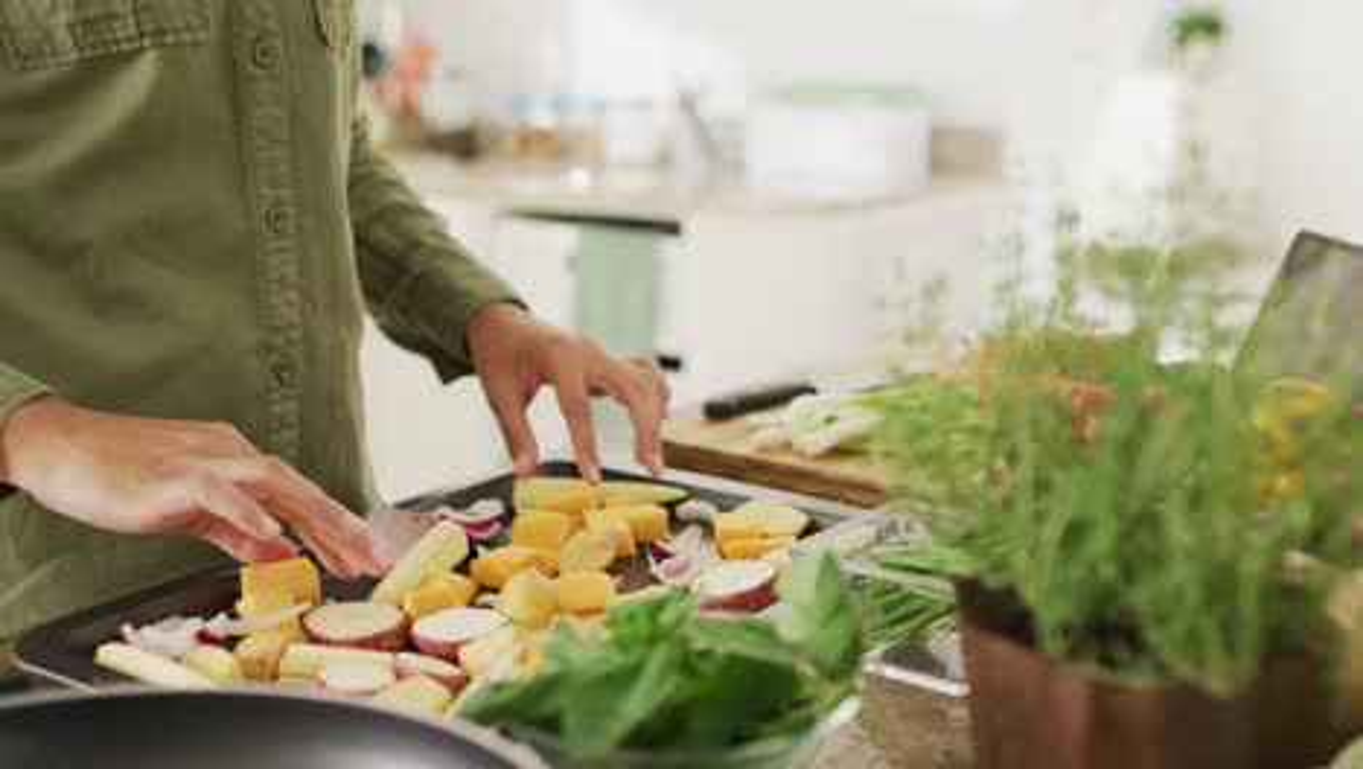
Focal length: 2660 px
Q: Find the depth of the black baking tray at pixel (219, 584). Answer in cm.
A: The depth is 127.3 centimetres.
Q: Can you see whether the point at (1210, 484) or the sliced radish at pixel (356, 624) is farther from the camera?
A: I think the sliced radish at pixel (356, 624).
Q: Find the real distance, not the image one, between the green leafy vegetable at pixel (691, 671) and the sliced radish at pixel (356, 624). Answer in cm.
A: Estimated: 25.8 centimetres.
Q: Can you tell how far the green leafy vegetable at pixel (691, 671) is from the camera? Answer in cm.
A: Approximately 102.2 centimetres.
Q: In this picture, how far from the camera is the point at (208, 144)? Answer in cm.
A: I'd say 138.6 centimetres.
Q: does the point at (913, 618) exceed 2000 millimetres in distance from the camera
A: no
